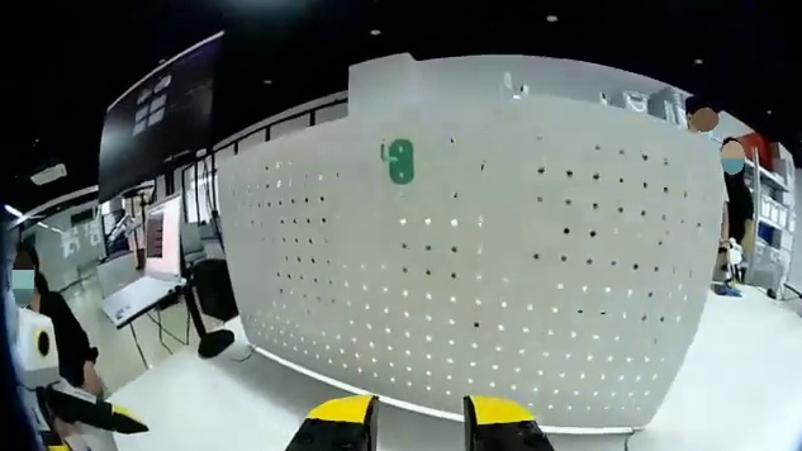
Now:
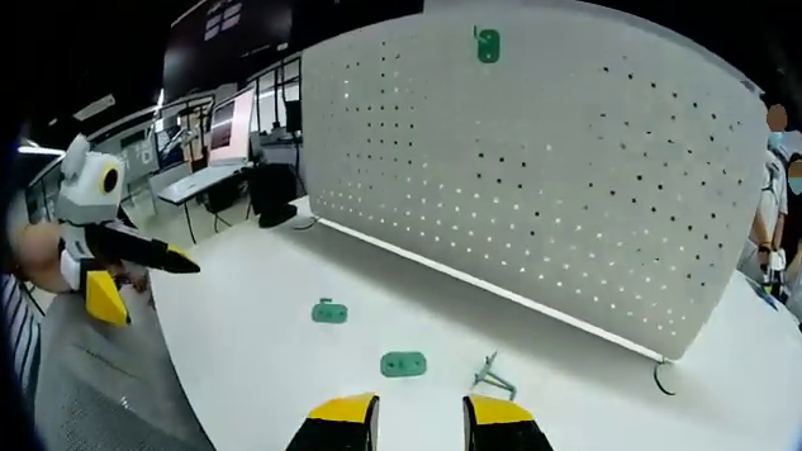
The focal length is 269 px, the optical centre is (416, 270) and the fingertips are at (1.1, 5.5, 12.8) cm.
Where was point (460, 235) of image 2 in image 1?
[397, 355]
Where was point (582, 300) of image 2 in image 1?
[540, 398]
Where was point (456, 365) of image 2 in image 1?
out of view
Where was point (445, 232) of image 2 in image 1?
[380, 353]
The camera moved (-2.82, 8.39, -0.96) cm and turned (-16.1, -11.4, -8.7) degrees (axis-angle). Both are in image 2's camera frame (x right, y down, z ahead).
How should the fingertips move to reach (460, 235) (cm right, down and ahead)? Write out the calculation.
Match in image 1: (397, 355)
Lens distortion: too large to triangulate
Depth by eye: about 35.6 cm
Right of the camera: about 6.0 cm
Down from the camera: about -4.8 cm
Offset = (right, down, depth) - fingertips = (6.0, -4.8, 35.6) - (1.1, 5.5, 12.8) = (4.9, -10.3, 22.8) cm
Between the fingers? no
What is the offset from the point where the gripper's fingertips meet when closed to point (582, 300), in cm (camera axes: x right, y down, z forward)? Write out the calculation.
Match in image 1: (540, 398)
Lens distortion: too large to triangulate
Depth by eye: about 28.7 cm
Right of the camera: about 20.6 cm
Down from the camera: about 3.8 cm
Offset = (right, down, depth) - fingertips = (20.6, 3.8, 28.7) - (1.1, 5.5, 12.8) = (19.5, -1.7, 15.9) cm
Between the fingers? no
